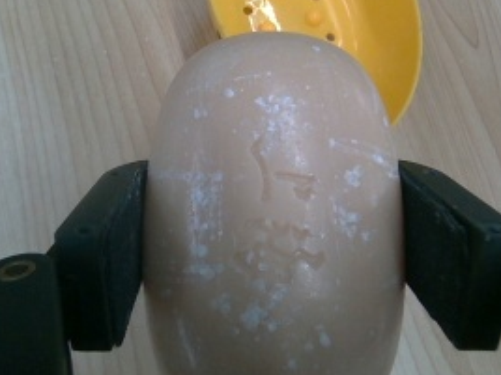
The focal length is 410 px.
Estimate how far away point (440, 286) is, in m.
0.072
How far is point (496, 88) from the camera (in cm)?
20.6
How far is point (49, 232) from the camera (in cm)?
18.2
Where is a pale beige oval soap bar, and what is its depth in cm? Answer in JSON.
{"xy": [273, 211], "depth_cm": 6.9}
